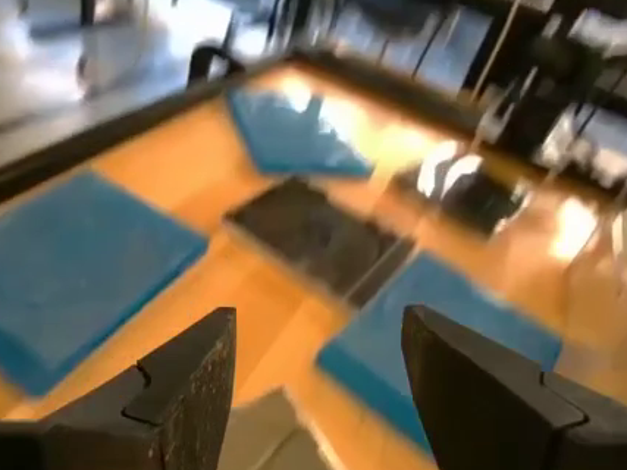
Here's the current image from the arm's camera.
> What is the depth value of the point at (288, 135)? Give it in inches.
21.8 in
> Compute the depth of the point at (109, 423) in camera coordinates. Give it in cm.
5.5 cm
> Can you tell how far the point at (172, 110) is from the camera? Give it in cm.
52.2 cm
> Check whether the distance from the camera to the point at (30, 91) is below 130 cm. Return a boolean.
False
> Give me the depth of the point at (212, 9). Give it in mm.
3596 mm
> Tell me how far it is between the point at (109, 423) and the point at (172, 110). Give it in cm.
51.3 cm
